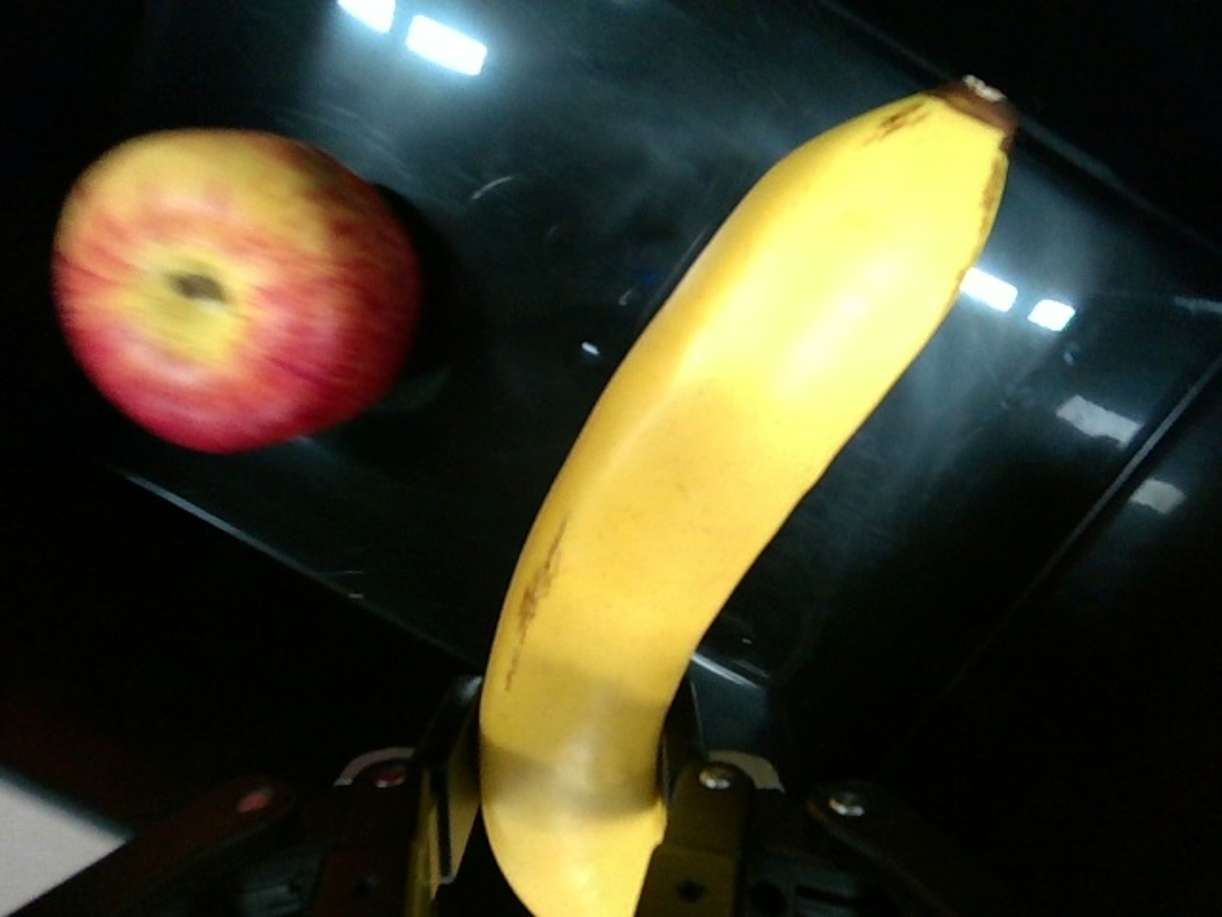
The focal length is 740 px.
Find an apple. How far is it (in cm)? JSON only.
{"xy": [233, 287], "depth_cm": 14.8}
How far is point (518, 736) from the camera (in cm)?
13.4
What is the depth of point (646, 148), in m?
0.20
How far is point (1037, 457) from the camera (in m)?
0.21
